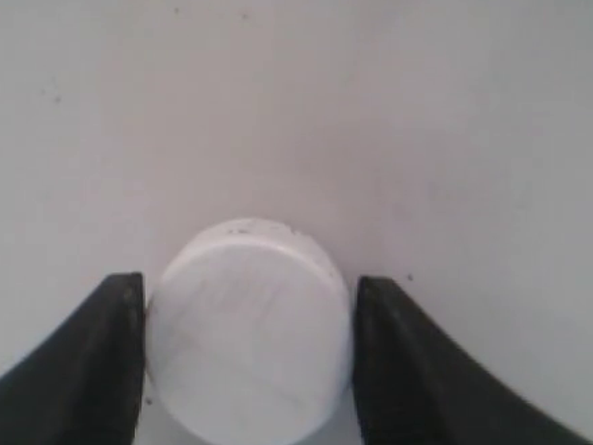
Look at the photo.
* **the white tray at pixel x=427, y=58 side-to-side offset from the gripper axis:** Right by 3.3 cm.
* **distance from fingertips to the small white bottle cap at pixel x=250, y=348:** 1.4 cm.
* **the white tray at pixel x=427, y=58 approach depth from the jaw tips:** 2.5 cm.
